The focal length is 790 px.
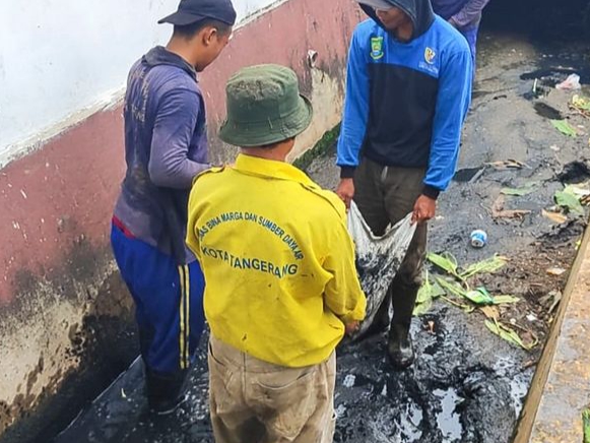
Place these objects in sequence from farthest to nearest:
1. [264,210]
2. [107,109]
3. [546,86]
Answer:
[546,86] → [107,109] → [264,210]

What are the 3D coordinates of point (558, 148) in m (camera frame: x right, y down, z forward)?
(2.47, -0.68, 7.27)

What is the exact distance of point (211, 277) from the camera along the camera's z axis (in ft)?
9.58

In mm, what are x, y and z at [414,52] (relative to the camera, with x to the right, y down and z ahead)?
(585, -824, 3804)

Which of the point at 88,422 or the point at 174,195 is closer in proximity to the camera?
the point at 174,195

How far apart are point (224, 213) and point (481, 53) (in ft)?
25.8

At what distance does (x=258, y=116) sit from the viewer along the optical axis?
2.67m

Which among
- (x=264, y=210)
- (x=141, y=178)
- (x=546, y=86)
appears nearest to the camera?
(x=264, y=210)

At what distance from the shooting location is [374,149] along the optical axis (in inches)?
164

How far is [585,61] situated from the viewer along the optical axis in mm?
9617

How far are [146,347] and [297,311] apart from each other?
1558 mm

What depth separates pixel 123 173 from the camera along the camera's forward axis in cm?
461

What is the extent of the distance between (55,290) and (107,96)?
111 centimetres

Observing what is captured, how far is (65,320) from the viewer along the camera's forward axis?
4.27 meters

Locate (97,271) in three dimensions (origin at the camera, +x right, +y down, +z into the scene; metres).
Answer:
(-1.10, 0.28, 4.47)

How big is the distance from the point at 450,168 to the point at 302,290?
57.2 inches

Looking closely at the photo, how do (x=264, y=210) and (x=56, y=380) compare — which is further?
(x=56, y=380)

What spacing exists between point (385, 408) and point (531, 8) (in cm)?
811

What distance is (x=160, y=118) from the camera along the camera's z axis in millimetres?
3433

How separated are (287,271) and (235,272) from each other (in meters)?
0.20

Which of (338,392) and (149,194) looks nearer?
(149,194)

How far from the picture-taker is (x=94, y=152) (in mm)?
4344

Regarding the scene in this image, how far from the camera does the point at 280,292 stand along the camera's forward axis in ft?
9.04
